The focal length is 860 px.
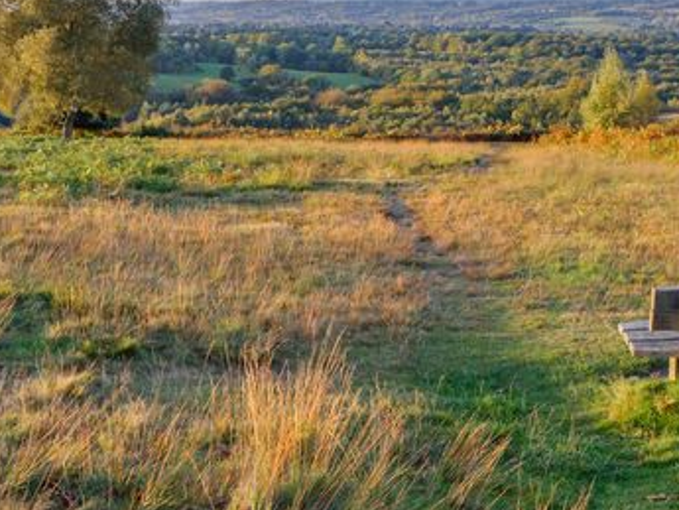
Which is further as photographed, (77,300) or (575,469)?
(77,300)

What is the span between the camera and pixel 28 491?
4.39 metres

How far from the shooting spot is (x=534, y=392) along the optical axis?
6994 millimetres

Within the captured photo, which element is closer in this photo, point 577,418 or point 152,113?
point 577,418

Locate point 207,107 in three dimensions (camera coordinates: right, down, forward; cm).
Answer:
(-943, -1069, 6339)

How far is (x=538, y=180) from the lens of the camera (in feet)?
65.5

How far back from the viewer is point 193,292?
8886 mm

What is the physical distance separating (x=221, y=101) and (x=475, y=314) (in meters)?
61.9

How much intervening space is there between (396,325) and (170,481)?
14.8 feet

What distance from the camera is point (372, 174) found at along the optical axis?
72.5ft

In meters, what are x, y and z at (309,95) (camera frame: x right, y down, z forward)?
(-2.57, -14.17, 76.78)

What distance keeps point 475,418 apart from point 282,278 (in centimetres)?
456

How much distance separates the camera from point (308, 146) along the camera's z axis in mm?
29096

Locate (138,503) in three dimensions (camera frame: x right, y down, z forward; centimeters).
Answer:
(-96, 120, 437)

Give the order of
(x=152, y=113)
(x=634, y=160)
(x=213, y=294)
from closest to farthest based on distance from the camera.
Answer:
(x=213, y=294) < (x=634, y=160) < (x=152, y=113)

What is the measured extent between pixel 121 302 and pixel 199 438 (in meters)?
3.65

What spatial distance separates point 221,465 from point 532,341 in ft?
14.9

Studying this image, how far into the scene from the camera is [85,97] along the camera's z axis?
33.5 meters

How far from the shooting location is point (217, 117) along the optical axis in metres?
56.9

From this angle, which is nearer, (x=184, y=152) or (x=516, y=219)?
(x=516, y=219)

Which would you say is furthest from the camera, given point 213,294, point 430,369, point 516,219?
point 516,219

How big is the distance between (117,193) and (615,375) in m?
12.7

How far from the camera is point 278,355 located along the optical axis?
25.4 ft
